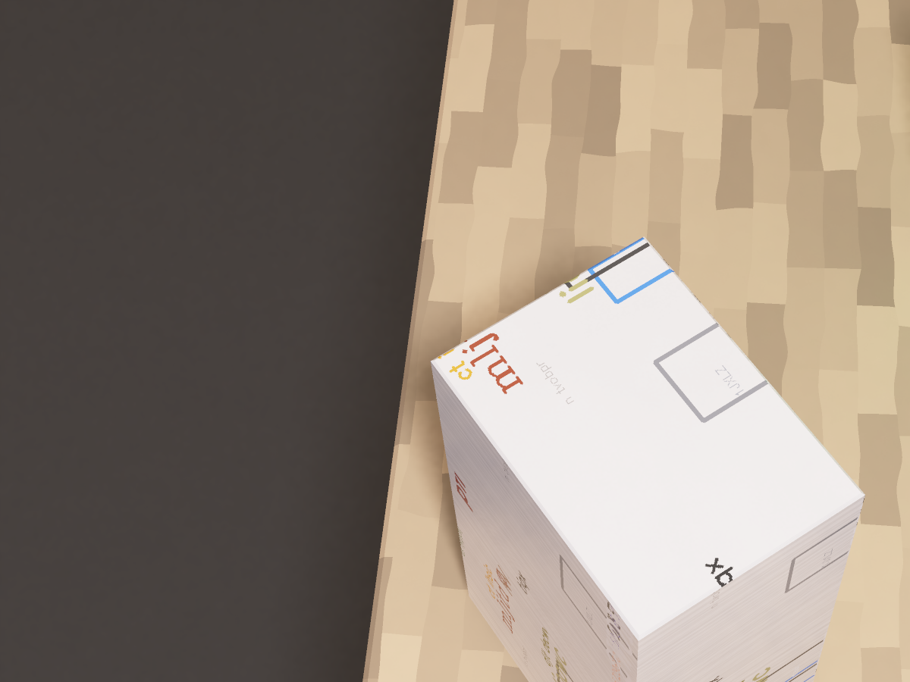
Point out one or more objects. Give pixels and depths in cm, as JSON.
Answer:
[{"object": "box", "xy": [639, 489], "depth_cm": 46.0}]

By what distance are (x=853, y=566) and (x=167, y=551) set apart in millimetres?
851

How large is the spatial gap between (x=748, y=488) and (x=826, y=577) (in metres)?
0.050

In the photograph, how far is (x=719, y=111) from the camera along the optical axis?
2.358ft

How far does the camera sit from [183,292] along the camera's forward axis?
59.33 inches

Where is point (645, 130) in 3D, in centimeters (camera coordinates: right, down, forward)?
(7.4, -8.2, 71.6)

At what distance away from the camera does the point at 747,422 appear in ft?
1.534

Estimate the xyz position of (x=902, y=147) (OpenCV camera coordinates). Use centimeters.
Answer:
(17.1, -7.4, 70.4)

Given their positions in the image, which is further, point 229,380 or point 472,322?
point 229,380

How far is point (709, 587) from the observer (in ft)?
1.462

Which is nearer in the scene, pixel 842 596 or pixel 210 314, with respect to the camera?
pixel 842 596

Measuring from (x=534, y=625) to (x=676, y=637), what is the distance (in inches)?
3.79

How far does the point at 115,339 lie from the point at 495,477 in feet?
3.417

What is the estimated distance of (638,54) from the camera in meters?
0.736

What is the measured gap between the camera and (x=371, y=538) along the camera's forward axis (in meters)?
1.382

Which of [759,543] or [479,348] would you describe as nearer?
[759,543]

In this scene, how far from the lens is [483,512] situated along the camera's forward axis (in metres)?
0.526

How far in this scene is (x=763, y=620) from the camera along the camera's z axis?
0.488m
